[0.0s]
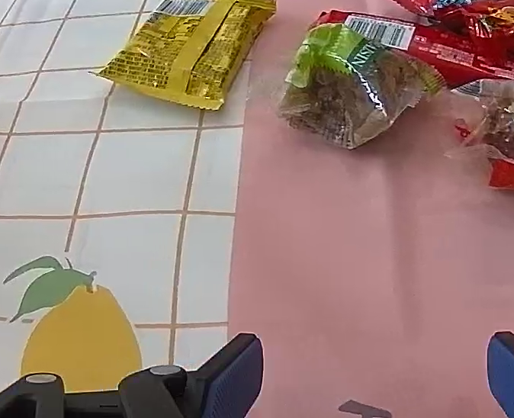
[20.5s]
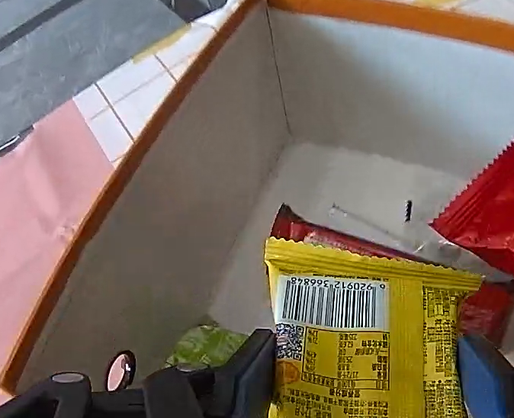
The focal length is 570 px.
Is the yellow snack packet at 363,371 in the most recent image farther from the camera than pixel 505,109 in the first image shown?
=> no
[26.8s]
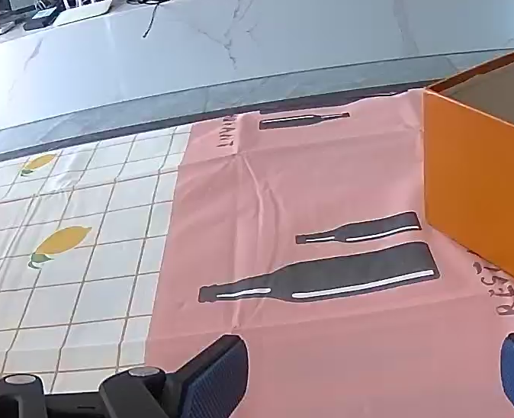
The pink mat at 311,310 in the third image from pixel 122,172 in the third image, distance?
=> about 30.4 cm
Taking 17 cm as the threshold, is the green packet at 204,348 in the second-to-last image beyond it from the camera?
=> yes
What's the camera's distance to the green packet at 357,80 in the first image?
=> about 21.5 cm
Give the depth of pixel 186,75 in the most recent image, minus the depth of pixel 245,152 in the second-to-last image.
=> 155.5 cm
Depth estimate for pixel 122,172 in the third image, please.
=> about 60.6 cm
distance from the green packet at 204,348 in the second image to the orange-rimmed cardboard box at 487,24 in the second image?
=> about 18.2 cm
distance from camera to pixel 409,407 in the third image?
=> about 30.7 cm
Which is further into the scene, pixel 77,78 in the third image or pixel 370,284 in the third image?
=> pixel 77,78 in the third image
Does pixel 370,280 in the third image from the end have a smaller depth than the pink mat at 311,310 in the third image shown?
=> yes
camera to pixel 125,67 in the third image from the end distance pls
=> about 27.0 cm
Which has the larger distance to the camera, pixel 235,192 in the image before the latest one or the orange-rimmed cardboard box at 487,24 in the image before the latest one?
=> pixel 235,192 in the image before the latest one
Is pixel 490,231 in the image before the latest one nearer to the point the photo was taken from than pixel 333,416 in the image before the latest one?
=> no
